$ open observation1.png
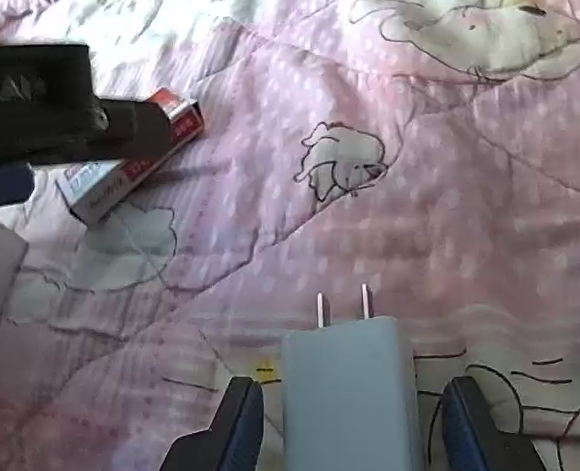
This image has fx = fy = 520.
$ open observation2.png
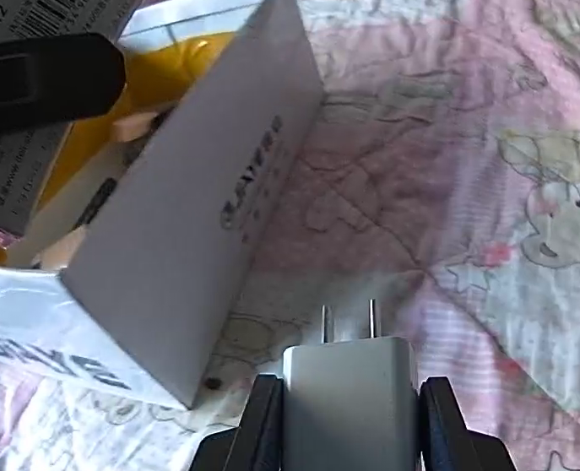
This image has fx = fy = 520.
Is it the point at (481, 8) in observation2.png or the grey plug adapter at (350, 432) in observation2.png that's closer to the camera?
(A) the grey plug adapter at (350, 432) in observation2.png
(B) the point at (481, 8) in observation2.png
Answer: A
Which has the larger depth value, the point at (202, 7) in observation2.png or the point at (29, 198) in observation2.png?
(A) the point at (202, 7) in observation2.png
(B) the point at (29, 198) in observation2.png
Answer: A
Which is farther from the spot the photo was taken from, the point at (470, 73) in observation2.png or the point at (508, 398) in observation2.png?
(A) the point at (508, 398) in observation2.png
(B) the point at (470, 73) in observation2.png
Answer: B
